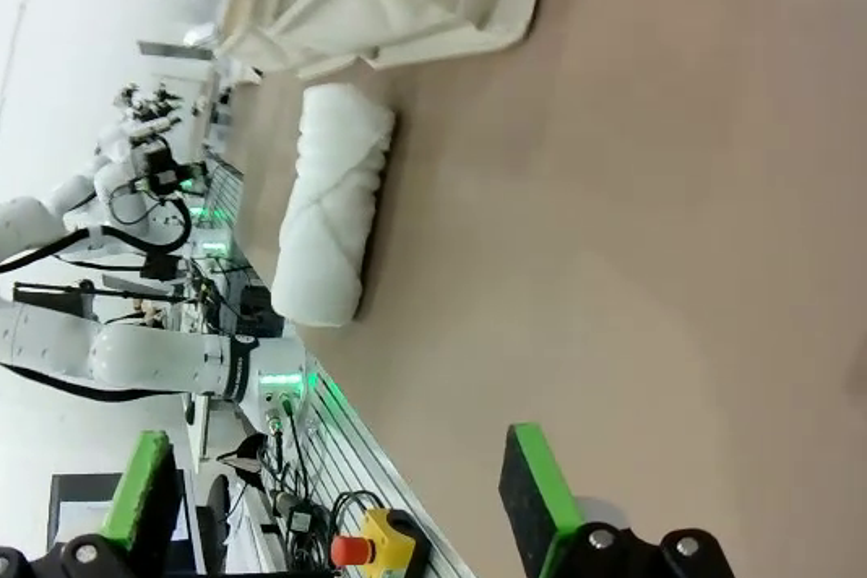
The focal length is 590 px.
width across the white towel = 3 in
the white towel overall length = 8 in
